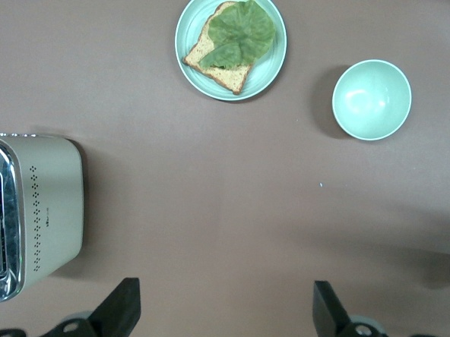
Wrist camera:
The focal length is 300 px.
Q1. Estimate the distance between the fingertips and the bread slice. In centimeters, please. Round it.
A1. 45 cm.

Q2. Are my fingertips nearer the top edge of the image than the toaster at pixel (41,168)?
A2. No.

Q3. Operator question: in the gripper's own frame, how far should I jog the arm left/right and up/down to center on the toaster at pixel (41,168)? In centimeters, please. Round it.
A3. Left by 31 cm, up by 6 cm.

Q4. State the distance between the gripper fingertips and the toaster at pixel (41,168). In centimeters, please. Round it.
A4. 44 cm.

